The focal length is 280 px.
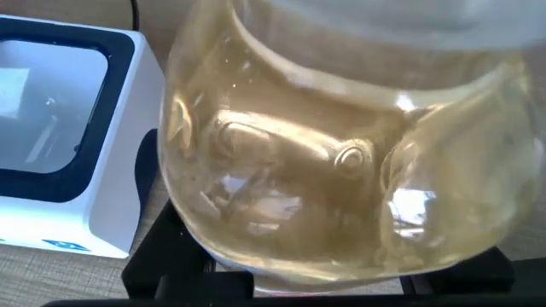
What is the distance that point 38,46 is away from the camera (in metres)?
0.143

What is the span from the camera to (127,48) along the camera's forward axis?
0.145 metres

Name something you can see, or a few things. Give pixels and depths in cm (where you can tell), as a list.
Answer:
- scanner (60, 136): 12.7 cm
- bottle (342, 170)

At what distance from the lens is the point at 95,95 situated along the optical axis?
0.136 meters

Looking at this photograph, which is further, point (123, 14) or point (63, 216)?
point (123, 14)

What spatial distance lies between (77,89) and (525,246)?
0.913 feet

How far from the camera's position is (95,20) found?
9.65 inches

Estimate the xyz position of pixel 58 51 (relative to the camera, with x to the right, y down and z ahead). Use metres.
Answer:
(-0.112, -0.052, 0.143)

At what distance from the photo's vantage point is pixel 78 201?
0.380ft

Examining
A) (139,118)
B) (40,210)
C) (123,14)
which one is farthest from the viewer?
(123,14)

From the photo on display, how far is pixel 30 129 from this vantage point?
0.418ft

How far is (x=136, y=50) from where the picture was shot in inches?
5.69

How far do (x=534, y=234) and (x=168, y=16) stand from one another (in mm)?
329

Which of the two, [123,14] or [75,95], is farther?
[123,14]

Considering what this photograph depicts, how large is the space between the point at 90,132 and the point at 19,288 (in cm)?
10.0

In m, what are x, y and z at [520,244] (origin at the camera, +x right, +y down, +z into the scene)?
(0.160, 0.060, 0.176)

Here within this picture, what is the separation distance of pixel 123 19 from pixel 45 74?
0.138m

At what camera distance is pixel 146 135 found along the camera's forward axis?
15.2 centimetres
